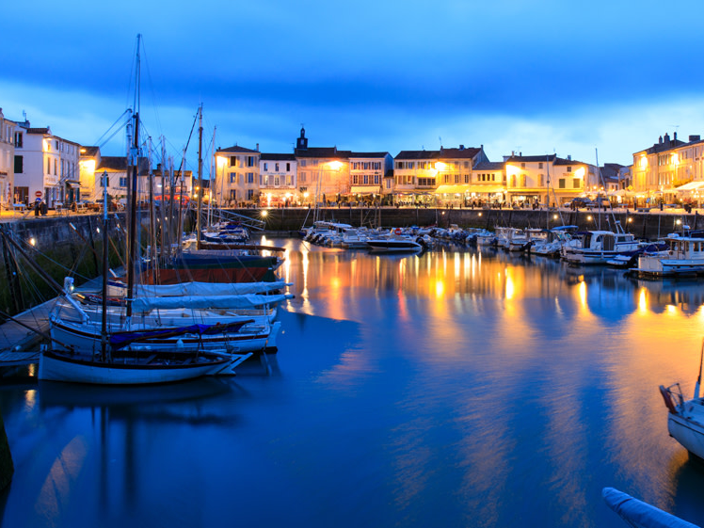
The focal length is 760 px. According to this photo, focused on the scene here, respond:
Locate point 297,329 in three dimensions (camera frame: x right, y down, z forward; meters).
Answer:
(-1.93, 2.42, 28.26)

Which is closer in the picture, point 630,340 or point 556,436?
point 556,436

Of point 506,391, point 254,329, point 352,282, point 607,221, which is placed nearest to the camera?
point 506,391

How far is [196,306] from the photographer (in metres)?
23.6

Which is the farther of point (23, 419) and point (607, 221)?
point (607, 221)

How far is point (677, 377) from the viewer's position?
1984 cm

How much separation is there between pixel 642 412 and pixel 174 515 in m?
10.3

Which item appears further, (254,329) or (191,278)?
(191,278)

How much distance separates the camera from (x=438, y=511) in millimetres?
12395

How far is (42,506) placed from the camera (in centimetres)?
1286

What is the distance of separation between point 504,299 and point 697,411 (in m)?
23.4

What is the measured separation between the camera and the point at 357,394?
1917 cm

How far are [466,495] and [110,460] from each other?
270 inches

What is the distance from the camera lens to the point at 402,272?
1946 inches

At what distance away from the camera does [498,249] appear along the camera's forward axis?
6736 centimetres

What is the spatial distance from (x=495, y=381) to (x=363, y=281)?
959 inches

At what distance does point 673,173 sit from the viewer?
75.0 metres

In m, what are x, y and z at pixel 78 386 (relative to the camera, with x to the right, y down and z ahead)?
(-6.57, 2.97, 19.34)

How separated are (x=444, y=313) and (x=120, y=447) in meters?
18.6

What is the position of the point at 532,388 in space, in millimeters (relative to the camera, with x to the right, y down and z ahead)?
(4655, 3213, 19231)

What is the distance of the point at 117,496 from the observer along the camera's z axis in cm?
1345

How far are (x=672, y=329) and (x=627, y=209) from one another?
4317 centimetres

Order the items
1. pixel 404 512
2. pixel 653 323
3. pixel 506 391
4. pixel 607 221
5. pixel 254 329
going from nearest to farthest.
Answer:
1. pixel 404 512
2. pixel 506 391
3. pixel 254 329
4. pixel 653 323
5. pixel 607 221
